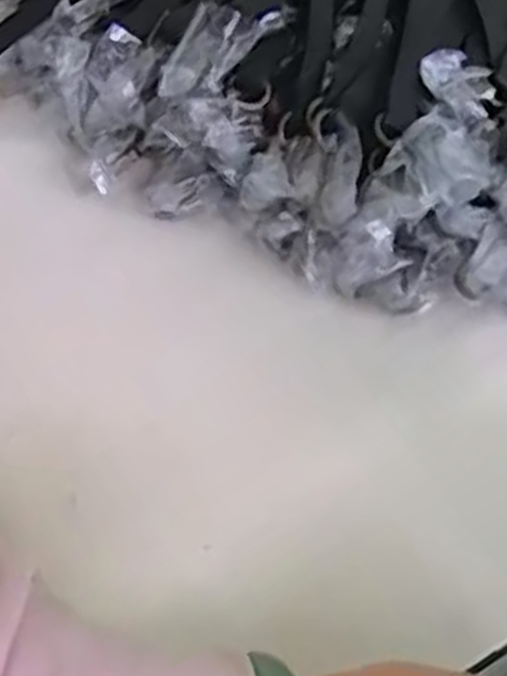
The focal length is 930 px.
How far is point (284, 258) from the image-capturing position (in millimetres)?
470

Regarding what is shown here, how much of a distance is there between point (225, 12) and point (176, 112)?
0.055 meters

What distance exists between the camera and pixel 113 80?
1.507ft

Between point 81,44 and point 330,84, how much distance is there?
0.436ft

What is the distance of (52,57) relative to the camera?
0.462 meters

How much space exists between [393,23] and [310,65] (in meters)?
0.061

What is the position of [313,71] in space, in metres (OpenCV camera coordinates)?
(0.032, -0.140, 0.477)

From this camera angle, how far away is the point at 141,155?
479 mm

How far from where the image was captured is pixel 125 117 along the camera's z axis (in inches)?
18.30

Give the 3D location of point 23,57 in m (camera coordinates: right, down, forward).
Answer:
(-0.128, -0.158, 0.493)

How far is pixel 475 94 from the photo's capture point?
1.570 feet

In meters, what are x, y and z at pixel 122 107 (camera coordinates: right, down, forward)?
(-0.067, -0.118, 0.460)

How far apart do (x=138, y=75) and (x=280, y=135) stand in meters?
0.078

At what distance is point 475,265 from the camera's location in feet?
1.536

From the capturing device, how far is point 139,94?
457 millimetres

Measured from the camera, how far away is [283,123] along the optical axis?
1.518 ft
